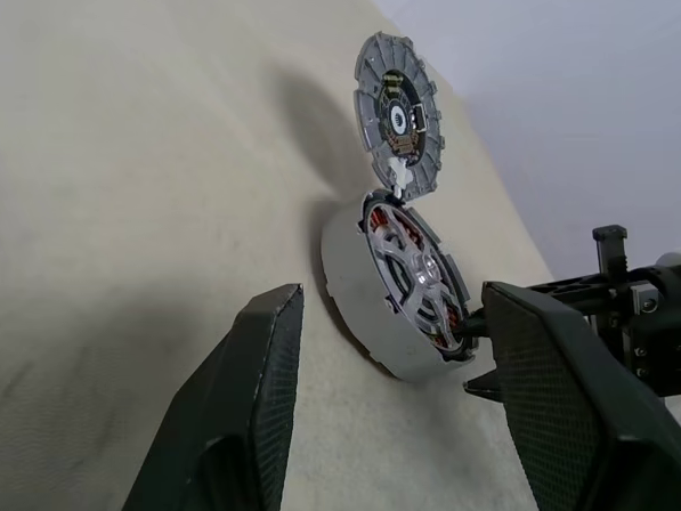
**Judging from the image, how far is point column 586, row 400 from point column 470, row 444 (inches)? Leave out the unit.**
6.2

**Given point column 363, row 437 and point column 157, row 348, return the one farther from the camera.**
point column 363, row 437

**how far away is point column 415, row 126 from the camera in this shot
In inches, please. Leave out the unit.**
8.8

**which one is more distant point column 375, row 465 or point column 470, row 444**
point column 470, row 444

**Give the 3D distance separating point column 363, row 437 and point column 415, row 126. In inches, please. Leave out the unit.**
5.8

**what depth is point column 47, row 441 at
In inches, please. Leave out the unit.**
3.2

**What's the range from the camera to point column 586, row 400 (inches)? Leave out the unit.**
2.4

